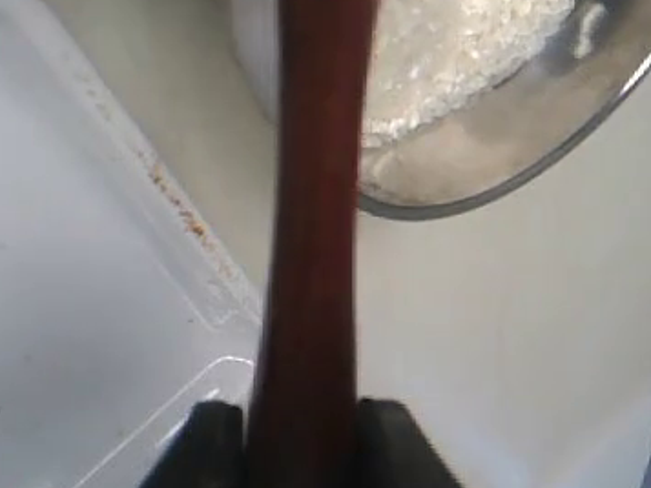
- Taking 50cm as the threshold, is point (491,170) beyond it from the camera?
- No.
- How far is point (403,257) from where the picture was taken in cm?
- Around 34.1cm.
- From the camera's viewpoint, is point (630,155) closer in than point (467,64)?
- No.
